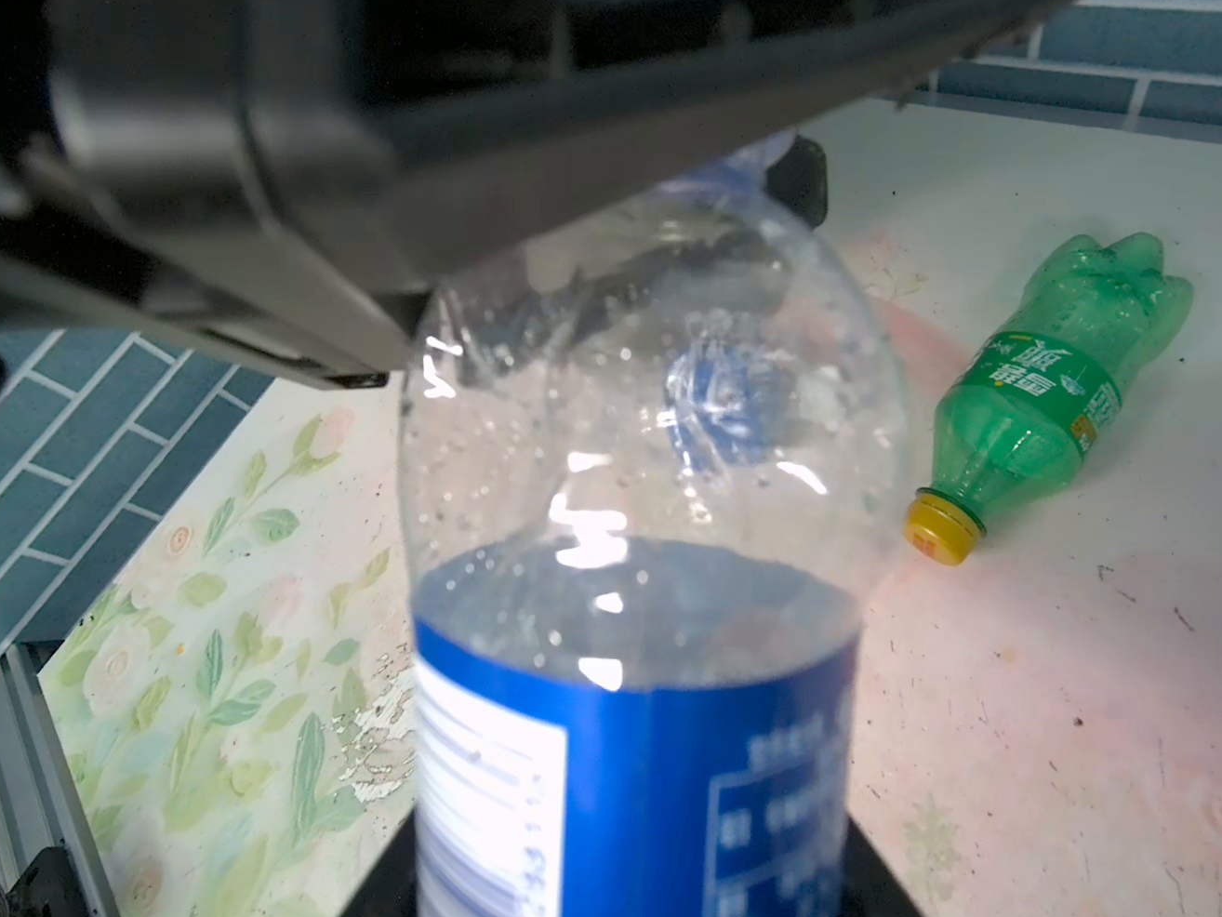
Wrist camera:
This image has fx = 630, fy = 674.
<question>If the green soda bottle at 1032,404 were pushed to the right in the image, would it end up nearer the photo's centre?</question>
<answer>no</answer>
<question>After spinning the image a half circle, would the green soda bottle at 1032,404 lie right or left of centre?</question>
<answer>left</answer>
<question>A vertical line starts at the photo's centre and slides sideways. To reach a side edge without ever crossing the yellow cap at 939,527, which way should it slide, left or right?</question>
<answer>left</answer>
